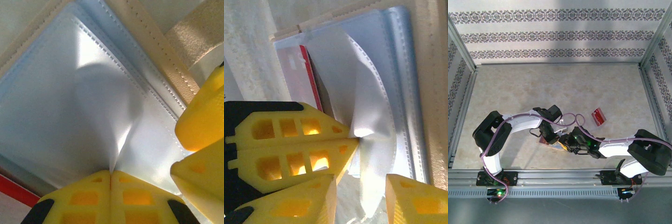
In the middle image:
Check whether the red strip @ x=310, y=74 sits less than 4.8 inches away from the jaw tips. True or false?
True.
